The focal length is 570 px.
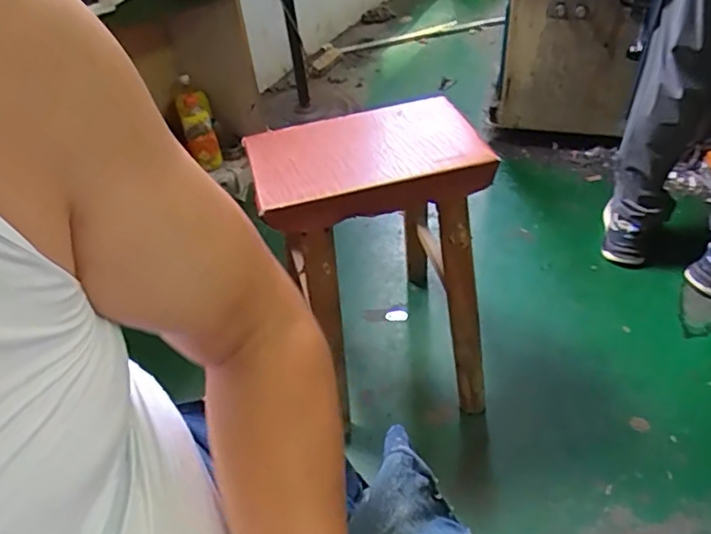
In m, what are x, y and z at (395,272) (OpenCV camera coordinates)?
(0.099, 0.014, 1.428)

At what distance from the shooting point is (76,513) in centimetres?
24.2

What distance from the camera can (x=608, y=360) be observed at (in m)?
1.203

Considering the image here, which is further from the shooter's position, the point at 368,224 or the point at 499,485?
the point at 368,224

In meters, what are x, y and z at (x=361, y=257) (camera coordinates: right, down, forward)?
(0.015, -0.027, 1.547)

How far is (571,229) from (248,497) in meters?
1.317

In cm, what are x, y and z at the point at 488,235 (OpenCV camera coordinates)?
(35.7, -8.3, 152.9)

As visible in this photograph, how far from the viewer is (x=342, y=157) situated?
3.018 feet

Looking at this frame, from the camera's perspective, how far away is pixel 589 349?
122.9 cm

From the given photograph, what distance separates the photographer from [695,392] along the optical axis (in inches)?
44.45

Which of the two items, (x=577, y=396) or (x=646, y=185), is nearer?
(x=577, y=396)

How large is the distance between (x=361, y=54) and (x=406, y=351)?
1569 mm

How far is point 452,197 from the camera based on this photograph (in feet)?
2.907

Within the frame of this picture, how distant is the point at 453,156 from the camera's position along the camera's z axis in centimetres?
89.1

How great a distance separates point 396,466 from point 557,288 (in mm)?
996

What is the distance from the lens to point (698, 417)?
1.086 m

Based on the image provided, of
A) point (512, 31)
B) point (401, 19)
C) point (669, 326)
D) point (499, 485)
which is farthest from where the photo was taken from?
point (401, 19)

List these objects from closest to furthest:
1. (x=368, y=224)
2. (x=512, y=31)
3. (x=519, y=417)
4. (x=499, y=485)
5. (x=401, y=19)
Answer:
(x=499, y=485), (x=519, y=417), (x=368, y=224), (x=512, y=31), (x=401, y=19)

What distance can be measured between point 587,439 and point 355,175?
677mm

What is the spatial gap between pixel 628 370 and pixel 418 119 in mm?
681

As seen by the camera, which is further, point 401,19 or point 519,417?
point 401,19

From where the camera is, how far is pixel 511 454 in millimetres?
1080

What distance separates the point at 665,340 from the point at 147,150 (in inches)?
49.25
